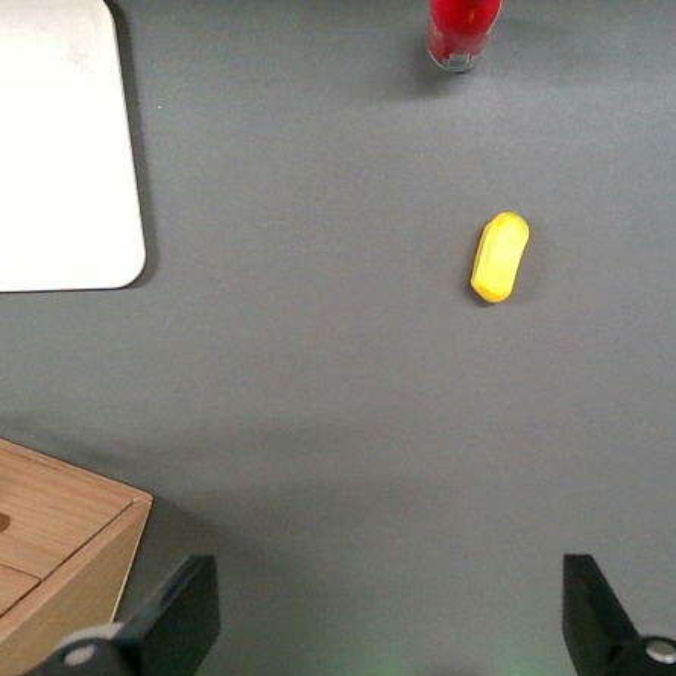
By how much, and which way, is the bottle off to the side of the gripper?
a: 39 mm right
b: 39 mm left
a
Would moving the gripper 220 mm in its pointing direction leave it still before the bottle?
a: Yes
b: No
a
